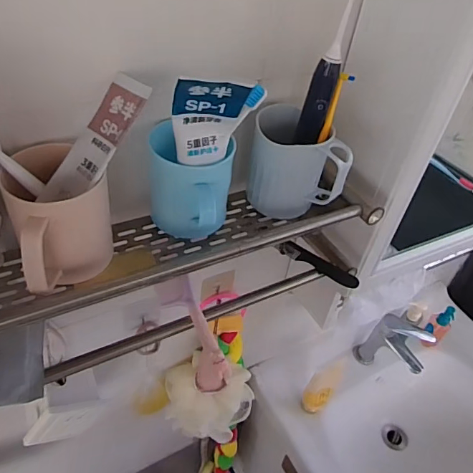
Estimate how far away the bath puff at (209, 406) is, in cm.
74.7
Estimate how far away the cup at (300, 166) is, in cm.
48.8
